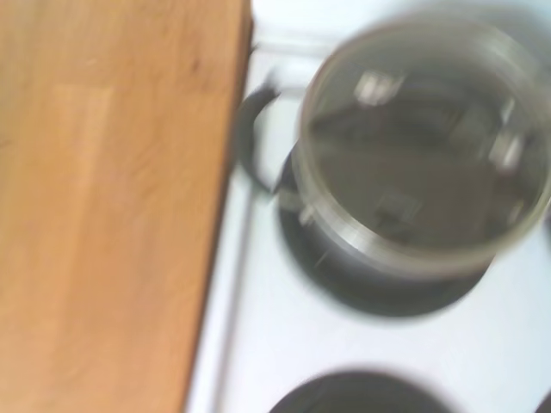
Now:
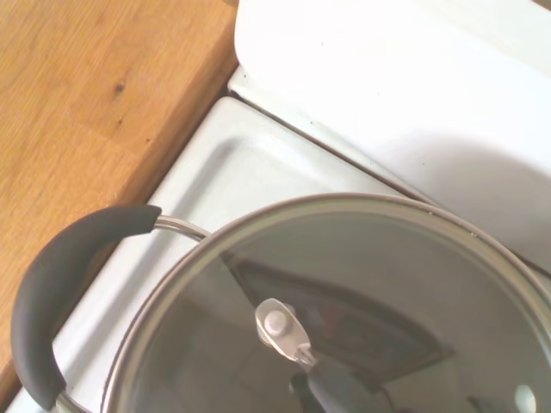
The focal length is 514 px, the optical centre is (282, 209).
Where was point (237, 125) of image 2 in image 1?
[271, 59]
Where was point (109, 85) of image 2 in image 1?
[189, 65]
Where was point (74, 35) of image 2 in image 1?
[154, 46]
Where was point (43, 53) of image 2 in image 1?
[141, 63]
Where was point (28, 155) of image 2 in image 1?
[163, 121]
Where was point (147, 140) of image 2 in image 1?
[227, 86]
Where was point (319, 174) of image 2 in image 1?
hidden
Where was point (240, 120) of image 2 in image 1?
[272, 55]
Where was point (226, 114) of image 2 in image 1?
[263, 56]
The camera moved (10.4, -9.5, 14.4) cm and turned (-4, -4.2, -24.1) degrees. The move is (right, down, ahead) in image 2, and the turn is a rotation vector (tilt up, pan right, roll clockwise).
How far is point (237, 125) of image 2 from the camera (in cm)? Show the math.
Same point in image 1: (271, 59)
Lens distortion: small
Corrected for the turn = (271, 59) rotated by (4, 4.2, 24.1) degrees = (379, 36)
Disparity in x = 379 - 237 = 142 px
Pixels from centre = 379 - 282 = 97 px
Depth = (focal length · move right - pixels from centre · move ahead) / disparity = (514 · 10.4 - 97 · 14.4) / 142 = (5345.6 - 1396.8) / 142 = 3948.8 / 142 = 27.8 cm
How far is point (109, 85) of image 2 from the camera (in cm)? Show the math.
Same point in image 1: (189, 65)
Lens distortion: small
Corrected for the turn = (189, 65) rotated by (4, 4.2, 24.1) degrees = (300, 9)
Disparity in x = 300 - 109 = 191 px
Pixels from centre = 300 - 282 = 18 px
Depth = (focal length · move right - pixels from centre · move ahead) / disparity = (514 · 10.4 - 18 · 14.4) / 191 = (5345.6 - 259.2) / 191 = 5086.4 / 191 = 26.6 cm
